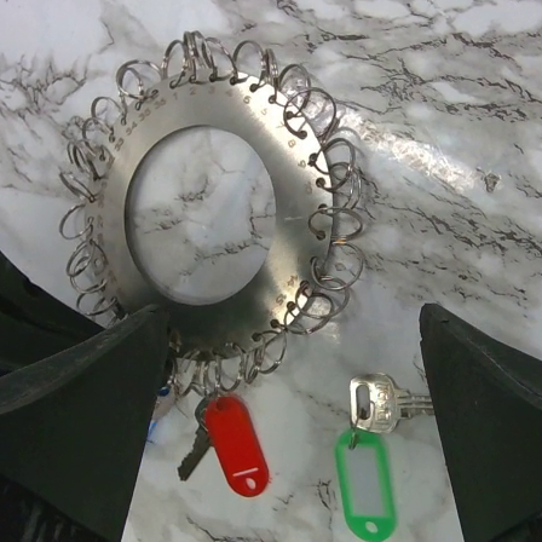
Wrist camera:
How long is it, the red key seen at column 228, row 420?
Roughly 49 mm at its longest.

